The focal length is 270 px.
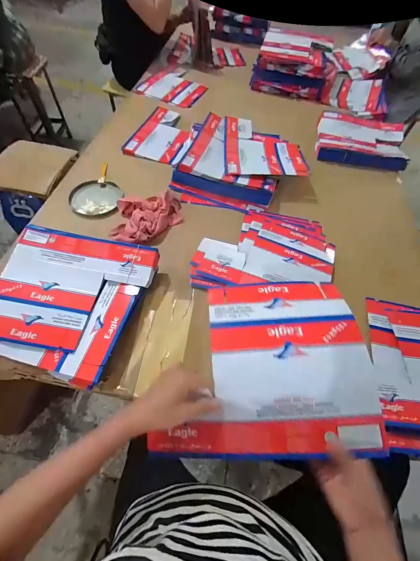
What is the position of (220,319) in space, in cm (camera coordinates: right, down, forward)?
(1.8, 6.5, 45.9)

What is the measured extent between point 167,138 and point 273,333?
3.150 feet

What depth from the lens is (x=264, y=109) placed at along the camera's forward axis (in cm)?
123.7

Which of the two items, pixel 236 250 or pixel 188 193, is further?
pixel 188 193

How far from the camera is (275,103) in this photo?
4.117 ft

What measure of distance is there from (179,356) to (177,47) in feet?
5.492

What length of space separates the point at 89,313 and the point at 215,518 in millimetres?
477

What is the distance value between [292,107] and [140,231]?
3.129 ft

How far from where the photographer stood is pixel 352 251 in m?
0.735

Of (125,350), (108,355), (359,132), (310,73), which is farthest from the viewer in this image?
(310,73)

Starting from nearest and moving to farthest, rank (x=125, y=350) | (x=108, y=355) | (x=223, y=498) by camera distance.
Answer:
(x=223, y=498) < (x=108, y=355) < (x=125, y=350)

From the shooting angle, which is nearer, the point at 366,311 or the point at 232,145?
the point at 366,311

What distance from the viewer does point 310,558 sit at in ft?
1.261

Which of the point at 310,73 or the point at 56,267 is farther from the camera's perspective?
the point at 310,73

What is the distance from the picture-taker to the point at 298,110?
1.219m

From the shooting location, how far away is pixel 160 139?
108.5cm

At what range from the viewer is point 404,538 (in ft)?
3.267

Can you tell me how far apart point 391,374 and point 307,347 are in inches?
13.21

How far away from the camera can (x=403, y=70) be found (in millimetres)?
1337

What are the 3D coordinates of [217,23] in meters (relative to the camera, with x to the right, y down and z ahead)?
(0.045, -1.462, 1.562)

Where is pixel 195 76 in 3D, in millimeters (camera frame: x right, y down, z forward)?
(-73, -1006, 1355)

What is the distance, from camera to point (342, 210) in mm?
757

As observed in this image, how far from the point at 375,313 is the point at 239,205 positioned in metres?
0.517
